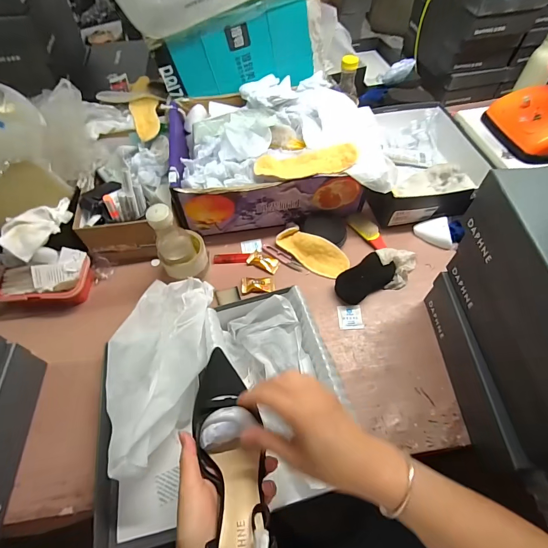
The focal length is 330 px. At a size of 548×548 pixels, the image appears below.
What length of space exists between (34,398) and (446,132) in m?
1.038

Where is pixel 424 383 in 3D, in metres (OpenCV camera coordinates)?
(0.258, 0.187, 0.571)

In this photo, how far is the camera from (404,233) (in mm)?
744

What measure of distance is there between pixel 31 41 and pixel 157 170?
413mm

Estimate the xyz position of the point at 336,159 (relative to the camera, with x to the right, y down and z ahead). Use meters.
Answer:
(0.122, -0.224, 0.652)

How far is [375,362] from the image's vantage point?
0.593 m

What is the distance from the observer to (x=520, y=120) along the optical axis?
695 millimetres

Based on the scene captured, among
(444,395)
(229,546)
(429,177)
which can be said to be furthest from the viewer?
(429,177)

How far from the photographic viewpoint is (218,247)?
2.388 feet

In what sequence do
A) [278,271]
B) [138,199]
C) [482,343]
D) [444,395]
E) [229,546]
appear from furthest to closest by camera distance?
[278,271] → [138,199] → [444,395] → [482,343] → [229,546]

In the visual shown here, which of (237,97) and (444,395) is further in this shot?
(237,97)

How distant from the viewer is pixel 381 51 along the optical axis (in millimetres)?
1181

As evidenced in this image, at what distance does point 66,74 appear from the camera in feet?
2.829

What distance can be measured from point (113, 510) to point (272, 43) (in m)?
0.895

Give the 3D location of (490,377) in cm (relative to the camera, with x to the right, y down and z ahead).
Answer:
(31.1, 14.9, 48.0)

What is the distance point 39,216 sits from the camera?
61.1cm

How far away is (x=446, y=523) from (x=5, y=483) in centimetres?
57.9

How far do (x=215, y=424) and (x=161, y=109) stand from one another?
2.365 feet

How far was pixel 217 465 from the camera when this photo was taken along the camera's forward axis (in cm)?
35.3

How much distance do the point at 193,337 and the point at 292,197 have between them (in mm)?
347

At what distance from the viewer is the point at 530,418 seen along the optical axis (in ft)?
1.372

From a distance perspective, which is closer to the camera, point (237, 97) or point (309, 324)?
point (309, 324)

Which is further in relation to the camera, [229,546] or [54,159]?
[54,159]
